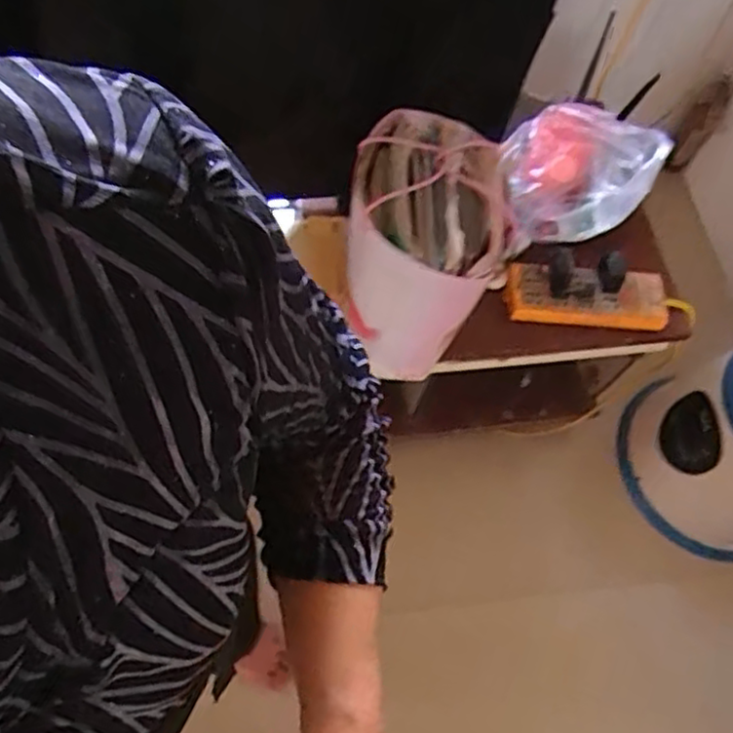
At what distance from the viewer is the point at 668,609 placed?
4.642ft

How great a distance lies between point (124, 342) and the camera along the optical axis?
22.3 cm

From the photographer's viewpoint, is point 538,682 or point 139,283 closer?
point 139,283

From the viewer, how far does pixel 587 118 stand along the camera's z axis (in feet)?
3.614

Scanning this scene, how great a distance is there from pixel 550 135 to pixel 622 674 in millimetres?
1012

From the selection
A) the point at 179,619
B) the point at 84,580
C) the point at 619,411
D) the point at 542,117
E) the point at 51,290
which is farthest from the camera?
the point at 619,411

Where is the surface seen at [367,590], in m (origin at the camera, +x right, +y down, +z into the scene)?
(0.001, 0.124, 0.387)

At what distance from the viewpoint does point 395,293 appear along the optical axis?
89.8 cm

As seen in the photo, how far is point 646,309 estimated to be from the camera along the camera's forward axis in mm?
1123

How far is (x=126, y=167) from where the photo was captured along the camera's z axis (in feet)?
0.684

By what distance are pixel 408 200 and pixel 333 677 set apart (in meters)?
0.615

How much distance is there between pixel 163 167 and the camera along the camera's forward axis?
0.215 metres

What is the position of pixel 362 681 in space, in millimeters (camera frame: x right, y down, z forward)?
(-2, 162, 360)

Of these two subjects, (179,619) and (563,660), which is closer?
(179,619)

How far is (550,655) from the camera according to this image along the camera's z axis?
1390mm

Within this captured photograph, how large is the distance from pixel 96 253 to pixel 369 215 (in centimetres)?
65.9

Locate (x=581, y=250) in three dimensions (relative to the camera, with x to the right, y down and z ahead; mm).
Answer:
(347, -188, 1132)

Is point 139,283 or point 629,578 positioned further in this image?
point 629,578

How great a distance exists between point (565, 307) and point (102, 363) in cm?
96.4

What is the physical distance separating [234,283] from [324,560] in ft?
0.688

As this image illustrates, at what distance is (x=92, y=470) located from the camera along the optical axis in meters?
0.234

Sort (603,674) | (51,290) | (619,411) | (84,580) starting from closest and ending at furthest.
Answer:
(51,290)
(84,580)
(603,674)
(619,411)

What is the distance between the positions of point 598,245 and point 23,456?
42.16 inches
